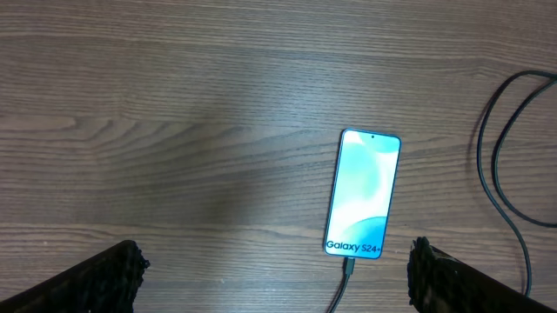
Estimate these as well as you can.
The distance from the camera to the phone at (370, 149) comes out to 34 centimeters.
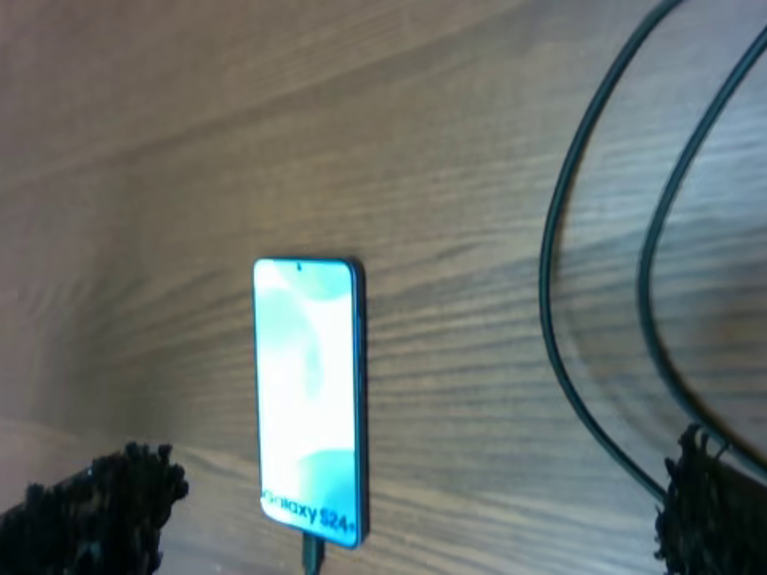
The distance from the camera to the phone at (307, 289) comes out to 28 centimeters.
